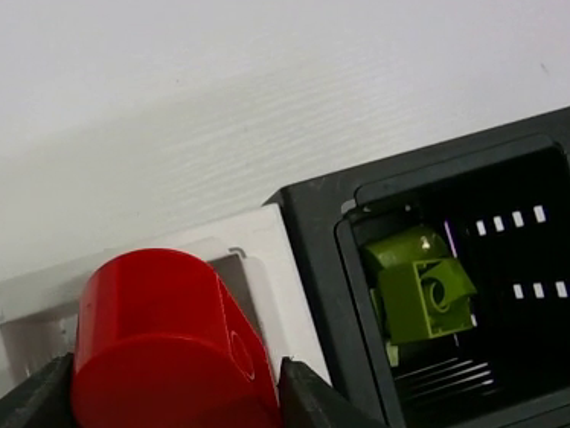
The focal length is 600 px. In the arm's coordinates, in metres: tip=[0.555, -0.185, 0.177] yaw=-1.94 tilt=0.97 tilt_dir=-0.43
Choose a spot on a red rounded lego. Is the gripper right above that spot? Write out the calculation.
Red rounded lego: pixel (163, 343)
Going straight down, the gripper lands at: (179, 371)
Offset right in the picture ≈ -0.004 m
Offset up in the picture ≈ 0.006 m
Picture right, in the arm's axes = (cos(yaw), sin(yaw)) = (cos(-1.94), sin(-1.94)) = (-0.361, -0.933)
Picture up, in the arm's axes = (-sin(yaw), cos(yaw)) = (0.933, -0.361)
Move = offset right * picture right + offset up * picture up = -0.004 * (-0.361, -0.933) + 0.006 * (0.933, -0.361) = (0.007, 0.002) m
New position = tip + move = (0.555, -0.185) + (0.007, 0.002) = (0.562, -0.183) m
Distance to move = sqrt(0.007^2 + 0.002^2) = 0.007 m
Lined up (within 0.02 m)? 0.007 < 0.02, so yes
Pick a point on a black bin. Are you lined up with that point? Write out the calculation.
Black bin: pixel (311, 274)
Going straight down, the gripper lands at: (179, 371)
Offset right in the picture ≈ 0.042 m
Offset up in the picture ≈ 0.028 m
Picture right, in the arm's axes = (cos(yaw), sin(yaw)) = (cos(-1.94), sin(-1.94)) = (-0.361, -0.933)
Picture up, in the arm's axes = (-sin(yaw), cos(yaw)) = (0.933, -0.361)
Move = offset right * picture right + offset up * picture up = 0.042 * (-0.361, -0.933) + 0.028 * (0.933, -0.361) = (0.011, -0.049) m
New position = tip + move = (0.555, -0.185) + (0.011, -0.049) = (0.566, -0.234) m
Distance to move = sqrt(0.011^2 + (-0.049)^2) = 0.050 m
Lined up (within 0.02 m)? 0.050 >= 0.02, so no
